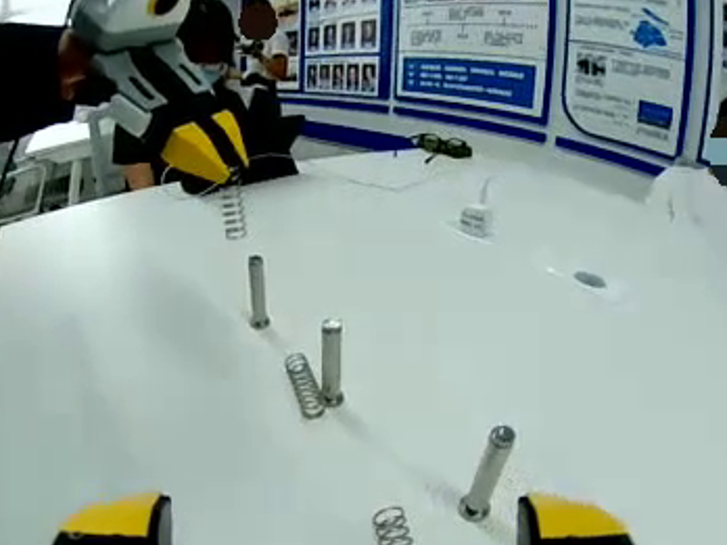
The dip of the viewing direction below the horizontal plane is 25 degrees.
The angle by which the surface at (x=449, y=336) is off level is 0 degrees.
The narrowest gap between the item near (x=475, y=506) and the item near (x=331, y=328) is 4.0 inches.
